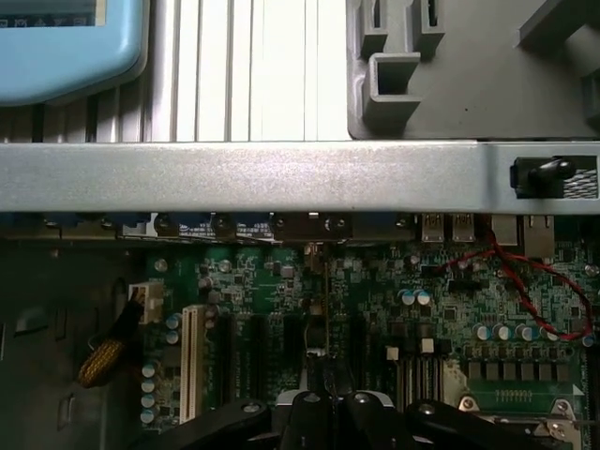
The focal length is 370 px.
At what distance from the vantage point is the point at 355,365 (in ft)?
0.74

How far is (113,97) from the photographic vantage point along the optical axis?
0.852 ft

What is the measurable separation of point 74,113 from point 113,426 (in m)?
0.21

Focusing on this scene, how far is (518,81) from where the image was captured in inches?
9.75

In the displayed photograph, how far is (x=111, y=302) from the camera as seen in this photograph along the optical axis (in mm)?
213

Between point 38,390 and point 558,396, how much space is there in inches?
11.00

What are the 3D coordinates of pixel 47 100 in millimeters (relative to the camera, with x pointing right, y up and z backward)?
(-161, 82, -234)

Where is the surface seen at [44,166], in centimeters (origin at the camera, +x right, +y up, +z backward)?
(-6.1, 1.5, -8.7)

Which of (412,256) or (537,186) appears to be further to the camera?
(412,256)

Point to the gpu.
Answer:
(314, 352)

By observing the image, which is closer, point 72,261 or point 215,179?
point 215,179

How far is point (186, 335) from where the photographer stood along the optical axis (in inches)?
8.76

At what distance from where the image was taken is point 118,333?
0.573 ft

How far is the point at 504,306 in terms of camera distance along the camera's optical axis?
0.23m

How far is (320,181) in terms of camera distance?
0.279ft

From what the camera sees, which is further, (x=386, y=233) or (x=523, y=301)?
(x=523, y=301)

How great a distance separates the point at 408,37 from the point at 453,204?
0.21m

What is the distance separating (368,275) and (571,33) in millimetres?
203
